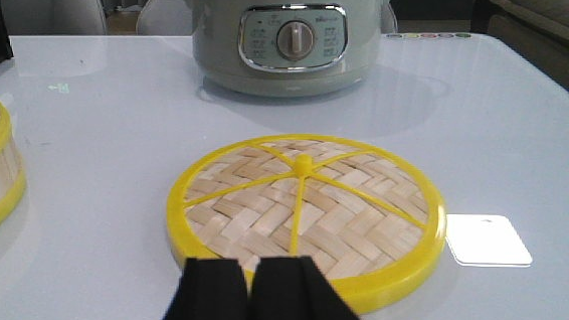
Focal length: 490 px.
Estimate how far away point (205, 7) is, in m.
0.58
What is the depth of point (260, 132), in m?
0.55
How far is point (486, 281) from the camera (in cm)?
34.4
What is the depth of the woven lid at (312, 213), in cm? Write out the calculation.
True span ~ 21.4 cm
Endpoints: (180, 177), (440, 249)
Span in pixels = sqrt((440 - 180)**2 + (249 - 177)**2) = 270 px
Distance = focal length * true span / span in pixels = 490 * 21.4 / 270 = 38.8 cm
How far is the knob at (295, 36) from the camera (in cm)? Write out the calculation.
True span ~ 4.2 cm
Endpoints: (295, 21), (295, 60)
Span in pixels = 60 - 21 = 39 px
Distance = focal length * true span / span in pixels = 490 * 4.2 / 39 = 52.8 cm
